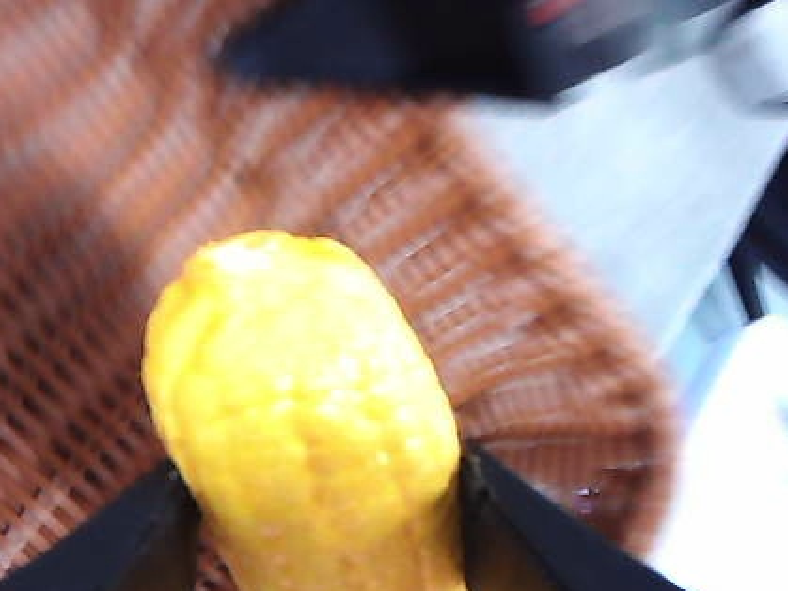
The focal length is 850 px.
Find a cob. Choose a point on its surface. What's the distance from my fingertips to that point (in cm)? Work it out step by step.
Where the fingertips would meet: pixel (330, 473), depth ≈ 13.3 cm
Cob: pixel (307, 415), depth ≈ 11.5 cm
Ahead = object depth - fingertip depth = 11.5 - 13.3 = -1.8 cm
Right of the fingertips ≈ -0.3 cm
Down from the fingertips ≈ -1.1 cm
Straight-line distance = sqrt(ahead^2 + right^2 + down^2) = sqrt((-1.8)^2 + (-0.3)^2 + (-1.1)^2) = 2.1 cm
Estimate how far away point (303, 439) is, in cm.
11.6
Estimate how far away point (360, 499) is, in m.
0.122
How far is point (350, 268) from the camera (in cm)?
13.2
